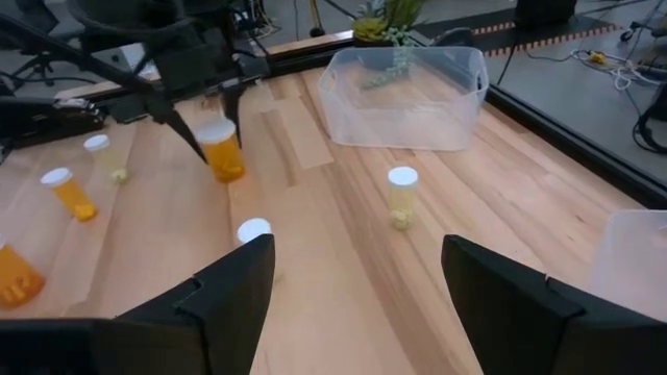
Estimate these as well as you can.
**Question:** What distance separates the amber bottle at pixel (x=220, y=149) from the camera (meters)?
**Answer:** 0.390 m.

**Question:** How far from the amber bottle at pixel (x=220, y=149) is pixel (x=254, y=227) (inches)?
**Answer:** 6.3 in.

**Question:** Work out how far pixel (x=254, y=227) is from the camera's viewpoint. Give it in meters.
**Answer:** 0.267 m.

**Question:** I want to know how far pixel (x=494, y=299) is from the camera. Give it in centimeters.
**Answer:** 7.8 cm.

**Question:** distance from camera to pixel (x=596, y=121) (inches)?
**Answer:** 71.8 in.

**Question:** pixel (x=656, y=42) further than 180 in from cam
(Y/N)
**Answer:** N.

